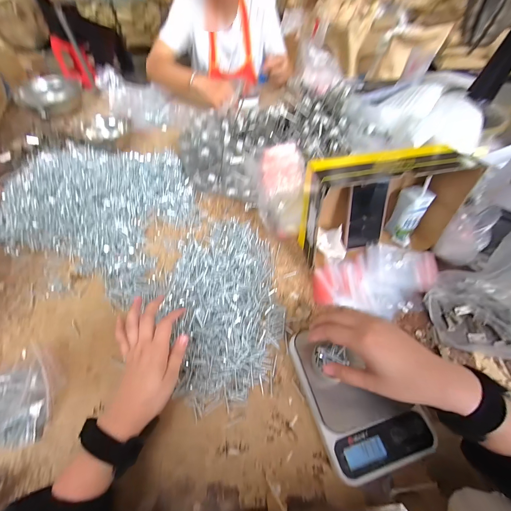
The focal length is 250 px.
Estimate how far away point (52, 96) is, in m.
0.801
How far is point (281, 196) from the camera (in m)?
0.491
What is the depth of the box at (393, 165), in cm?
45.7
